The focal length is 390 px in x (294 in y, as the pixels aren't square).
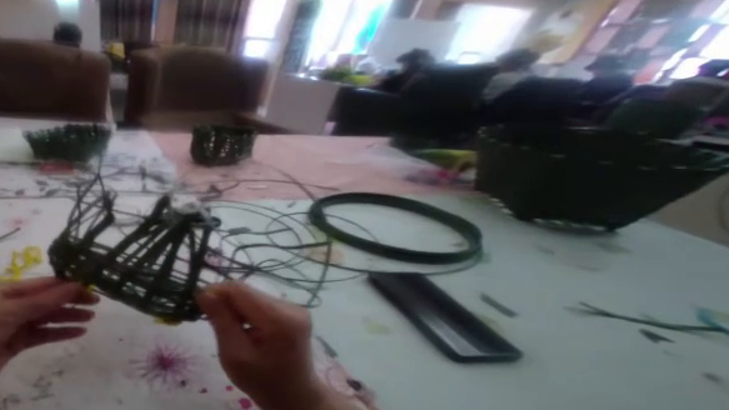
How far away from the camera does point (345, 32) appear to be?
6149 mm

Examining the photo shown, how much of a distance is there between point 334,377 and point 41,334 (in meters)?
0.271

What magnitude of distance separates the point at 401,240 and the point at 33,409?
1.993 ft

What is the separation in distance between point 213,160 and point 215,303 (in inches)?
29.67

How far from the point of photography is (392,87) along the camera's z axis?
3978 millimetres

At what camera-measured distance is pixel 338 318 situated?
487mm

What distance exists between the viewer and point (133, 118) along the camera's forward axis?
1518 millimetres

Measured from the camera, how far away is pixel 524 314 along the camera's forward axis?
633 mm

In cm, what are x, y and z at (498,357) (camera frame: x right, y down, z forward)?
(12.4, 20.9, 51.2)

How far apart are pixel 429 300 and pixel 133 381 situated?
397 mm

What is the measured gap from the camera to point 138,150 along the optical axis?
0.895 m

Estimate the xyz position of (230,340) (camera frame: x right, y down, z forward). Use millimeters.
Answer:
(-75, 116, 243)

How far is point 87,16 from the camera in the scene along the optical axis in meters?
3.158

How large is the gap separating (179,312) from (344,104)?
12.467 ft

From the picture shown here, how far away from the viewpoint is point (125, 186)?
2.169 ft

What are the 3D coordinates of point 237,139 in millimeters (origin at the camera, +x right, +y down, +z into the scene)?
(-276, -217, 962)

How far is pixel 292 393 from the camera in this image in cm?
25.2
